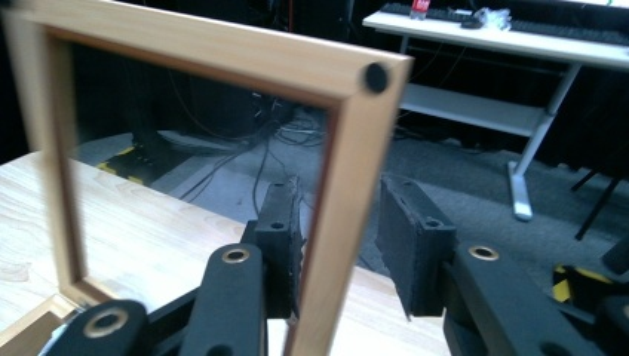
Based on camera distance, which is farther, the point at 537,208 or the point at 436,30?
the point at 537,208

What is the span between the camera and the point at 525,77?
1.532 meters

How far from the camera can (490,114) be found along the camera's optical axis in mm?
1642

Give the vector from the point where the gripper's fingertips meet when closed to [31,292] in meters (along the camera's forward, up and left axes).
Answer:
(0.230, -0.116, 0.310)

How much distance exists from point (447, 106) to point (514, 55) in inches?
14.29

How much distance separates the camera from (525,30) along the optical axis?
1263 mm

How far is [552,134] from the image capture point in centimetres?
172.3

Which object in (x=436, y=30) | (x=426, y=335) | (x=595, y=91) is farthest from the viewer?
(x=595, y=91)

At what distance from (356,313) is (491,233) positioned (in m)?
1.256

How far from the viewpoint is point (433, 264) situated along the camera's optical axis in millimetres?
74

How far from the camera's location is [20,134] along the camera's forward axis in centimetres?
106.8

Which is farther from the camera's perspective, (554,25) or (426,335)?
(554,25)

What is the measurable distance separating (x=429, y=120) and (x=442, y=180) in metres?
0.473

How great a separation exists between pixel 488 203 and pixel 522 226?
0.172 meters

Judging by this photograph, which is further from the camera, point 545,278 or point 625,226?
point 625,226

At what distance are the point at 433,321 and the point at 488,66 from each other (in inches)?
62.23

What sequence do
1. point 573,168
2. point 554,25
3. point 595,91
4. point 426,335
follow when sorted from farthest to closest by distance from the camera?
point 573,168 → point 595,91 → point 554,25 → point 426,335

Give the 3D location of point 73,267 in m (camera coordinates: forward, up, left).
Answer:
(0.252, -0.071, 0.189)

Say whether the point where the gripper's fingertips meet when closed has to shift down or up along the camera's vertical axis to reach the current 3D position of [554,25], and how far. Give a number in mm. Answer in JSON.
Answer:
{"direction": "up", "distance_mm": 617}

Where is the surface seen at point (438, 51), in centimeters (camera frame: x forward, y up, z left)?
(156.5, 61.8, -60.7)

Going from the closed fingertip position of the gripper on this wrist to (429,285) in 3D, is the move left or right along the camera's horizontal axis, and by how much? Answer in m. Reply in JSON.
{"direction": "right", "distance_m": 0.018}

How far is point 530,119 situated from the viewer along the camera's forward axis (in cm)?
158.8

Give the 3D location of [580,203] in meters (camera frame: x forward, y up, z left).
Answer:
(1.578, -0.129, -1.316)

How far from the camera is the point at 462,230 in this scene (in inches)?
54.48

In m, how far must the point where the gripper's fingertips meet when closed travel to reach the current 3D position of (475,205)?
1.607

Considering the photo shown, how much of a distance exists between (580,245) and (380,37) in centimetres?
129.4

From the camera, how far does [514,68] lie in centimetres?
152.8
